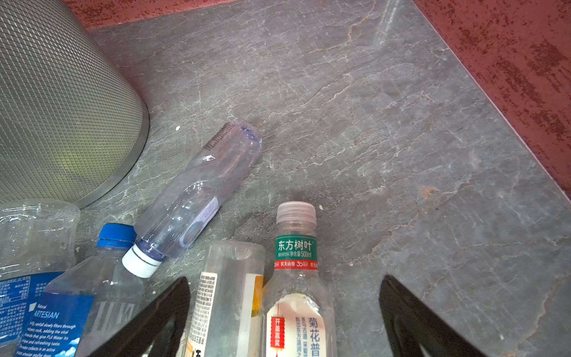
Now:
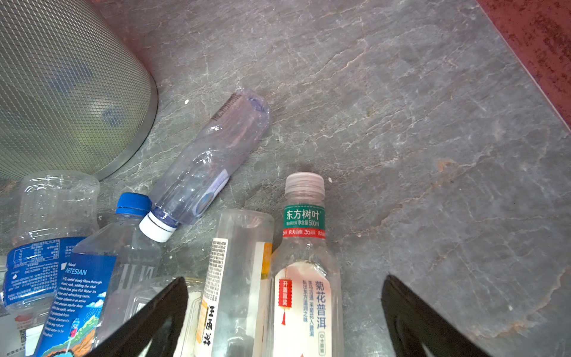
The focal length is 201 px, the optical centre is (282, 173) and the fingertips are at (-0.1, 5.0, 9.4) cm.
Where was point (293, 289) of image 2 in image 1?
[285, 328]
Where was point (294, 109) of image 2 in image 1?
[285, 137]
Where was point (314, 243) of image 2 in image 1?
[307, 274]
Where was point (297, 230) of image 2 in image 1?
[289, 262]
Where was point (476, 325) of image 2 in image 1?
out of view
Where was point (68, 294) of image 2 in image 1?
[34, 342]
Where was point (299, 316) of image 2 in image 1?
out of view
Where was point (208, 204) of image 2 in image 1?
[197, 234]
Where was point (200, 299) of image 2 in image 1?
[185, 341]
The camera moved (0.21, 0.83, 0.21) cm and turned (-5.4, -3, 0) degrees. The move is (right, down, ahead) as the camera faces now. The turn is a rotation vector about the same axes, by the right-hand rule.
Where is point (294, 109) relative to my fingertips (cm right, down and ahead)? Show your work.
In image 1: (285, 137)
Lens distortion: small
Corrected for the turn = (285, 137) rotated by (5.4, 3, 0) degrees = (296, 117)
Parallax in y = 117 - 109 = 8 px, too small to triangulate
Depth ~ 27.4 cm
Right of the camera ~ 1.7 cm
Down from the camera ~ -8.1 cm
From the fingertips = (right, down, depth) - fingertips = (1.7, -8.1, 27.4) - (-0.1, 5.0, 9.4) = (1.8, -13.1, 18.0) cm
Between the fingers? no
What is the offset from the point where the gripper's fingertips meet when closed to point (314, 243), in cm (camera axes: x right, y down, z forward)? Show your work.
In image 1: (307, 274)
Lens distortion: small, but non-square pixels can throw off triangulation
Depth ~ 17.5 cm
Right of the camera ~ 2.8 cm
Down from the camera ~ 5.7 cm
From the fingertips = (right, down, depth) - fingertips = (2.8, 5.7, 17.5) - (-0.1, 5.0, 9.4) = (2.9, 0.7, 8.1) cm
Between the fingers? no
